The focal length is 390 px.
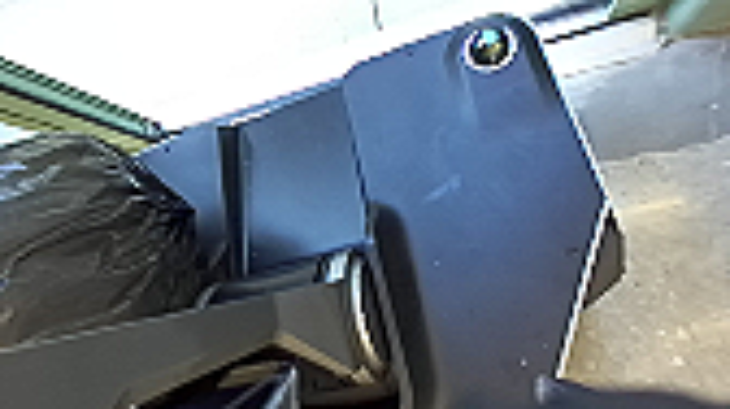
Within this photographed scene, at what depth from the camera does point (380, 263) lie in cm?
38.8

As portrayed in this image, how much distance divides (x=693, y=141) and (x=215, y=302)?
72.0 centimetres

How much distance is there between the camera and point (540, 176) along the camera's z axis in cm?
40.0

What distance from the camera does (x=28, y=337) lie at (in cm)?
27.8

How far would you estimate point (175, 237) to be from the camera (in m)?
0.406

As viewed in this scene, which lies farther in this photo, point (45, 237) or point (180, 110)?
point (180, 110)

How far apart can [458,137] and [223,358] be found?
0.328 meters

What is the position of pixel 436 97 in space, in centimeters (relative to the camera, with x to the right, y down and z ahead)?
(8.3, -12.2, 44.9)

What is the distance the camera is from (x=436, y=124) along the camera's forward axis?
1.453 feet

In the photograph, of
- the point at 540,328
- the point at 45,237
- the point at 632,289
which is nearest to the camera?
the point at 45,237

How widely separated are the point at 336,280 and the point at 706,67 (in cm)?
68.8

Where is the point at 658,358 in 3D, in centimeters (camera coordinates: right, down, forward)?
(43.3, 22.7, 57.6)

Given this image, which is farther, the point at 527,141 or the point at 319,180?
the point at 319,180

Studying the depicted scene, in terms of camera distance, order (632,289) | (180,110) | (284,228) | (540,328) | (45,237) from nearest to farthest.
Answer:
(45,237) → (540,328) → (284,228) → (632,289) → (180,110)

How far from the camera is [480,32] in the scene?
0.436 metres

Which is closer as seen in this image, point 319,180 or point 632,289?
point 319,180

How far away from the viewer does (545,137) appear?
16.02 inches

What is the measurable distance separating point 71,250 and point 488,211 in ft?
1.235

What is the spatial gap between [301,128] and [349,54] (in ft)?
1.092

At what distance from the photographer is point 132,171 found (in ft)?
1.276

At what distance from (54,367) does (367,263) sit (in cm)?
26.4

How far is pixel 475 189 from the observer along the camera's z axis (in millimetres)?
415

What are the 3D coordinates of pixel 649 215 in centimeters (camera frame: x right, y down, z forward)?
(44.4, 1.7, 60.9)
